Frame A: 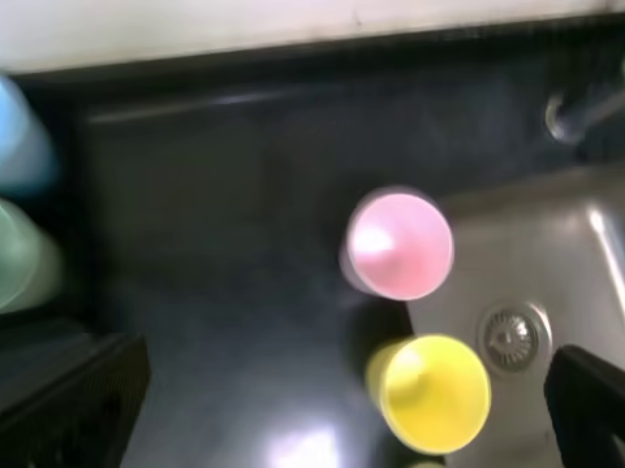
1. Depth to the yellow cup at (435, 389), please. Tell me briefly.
Roughly 32.4 cm.
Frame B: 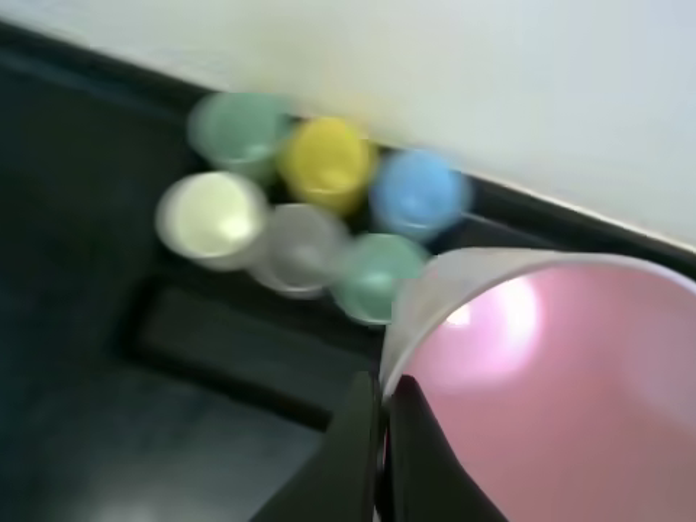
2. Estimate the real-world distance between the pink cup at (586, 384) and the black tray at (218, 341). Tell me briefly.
Around 37.2 cm.
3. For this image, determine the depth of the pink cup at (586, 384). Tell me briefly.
13.3 cm from the camera.
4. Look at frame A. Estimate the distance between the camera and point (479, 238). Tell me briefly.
Close to 40.3 cm.
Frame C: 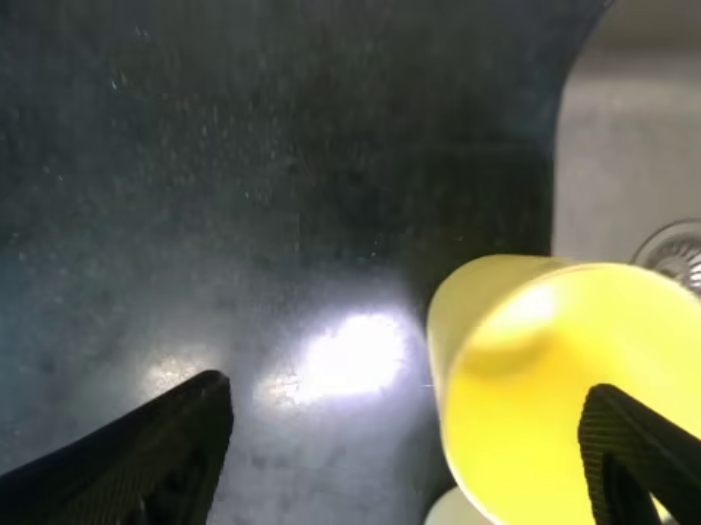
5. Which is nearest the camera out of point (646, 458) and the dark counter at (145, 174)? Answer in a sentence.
Point (646, 458) is nearer.
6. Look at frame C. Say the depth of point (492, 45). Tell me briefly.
Depth: 19.0 cm.
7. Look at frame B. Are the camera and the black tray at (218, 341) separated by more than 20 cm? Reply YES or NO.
YES.
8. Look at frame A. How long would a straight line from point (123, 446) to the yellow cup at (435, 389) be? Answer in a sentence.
My estimate is 28.1 cm.
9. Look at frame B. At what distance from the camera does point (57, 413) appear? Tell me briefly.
Around 41.7 cm.
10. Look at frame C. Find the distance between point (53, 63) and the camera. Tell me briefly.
Estimated at 17.9 cm.
